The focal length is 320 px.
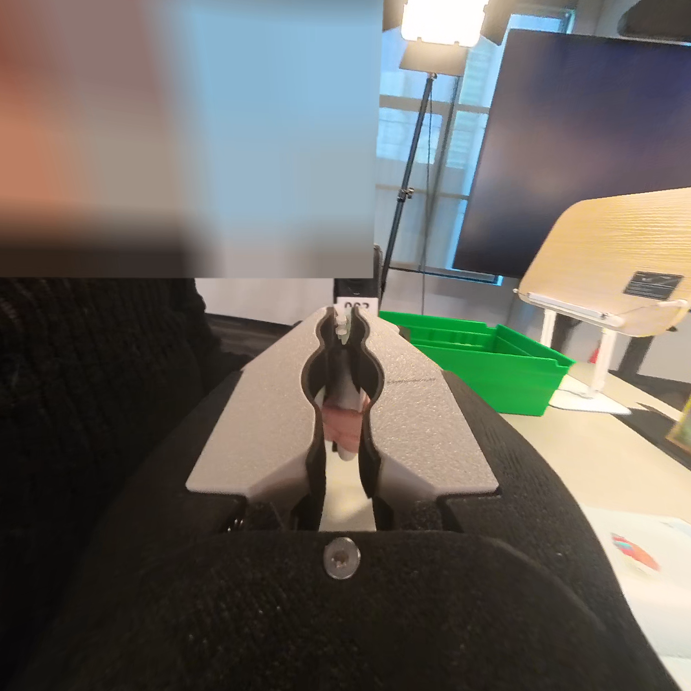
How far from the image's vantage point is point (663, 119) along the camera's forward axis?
129.6 cm

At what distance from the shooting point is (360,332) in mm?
120

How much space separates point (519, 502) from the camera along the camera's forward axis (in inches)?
2.45

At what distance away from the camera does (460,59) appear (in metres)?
0.84

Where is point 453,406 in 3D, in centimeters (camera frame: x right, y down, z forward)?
(2.8, 1.6, 8.4)

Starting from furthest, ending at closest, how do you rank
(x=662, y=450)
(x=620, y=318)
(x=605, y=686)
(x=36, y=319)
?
(x=620, y=318) → (x=662, y=450) → (x=36, y=319) → (x=605, y=686)

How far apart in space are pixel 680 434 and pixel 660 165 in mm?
1520

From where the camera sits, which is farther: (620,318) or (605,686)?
(620,318)

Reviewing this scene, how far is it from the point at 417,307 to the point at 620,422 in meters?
2.61

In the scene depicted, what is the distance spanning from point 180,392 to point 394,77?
3254 mm

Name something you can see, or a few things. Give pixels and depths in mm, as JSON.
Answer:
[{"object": "wooden book stand", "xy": [620, 263], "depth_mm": 544}]

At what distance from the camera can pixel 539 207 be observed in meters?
1.45

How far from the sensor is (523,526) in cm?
5.9

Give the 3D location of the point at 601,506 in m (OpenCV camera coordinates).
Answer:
(0.268, 0.169, 0.337)

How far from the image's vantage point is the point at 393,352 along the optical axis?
104 millimetres

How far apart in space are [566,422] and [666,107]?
1656 mm

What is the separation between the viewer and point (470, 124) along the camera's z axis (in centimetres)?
264.5
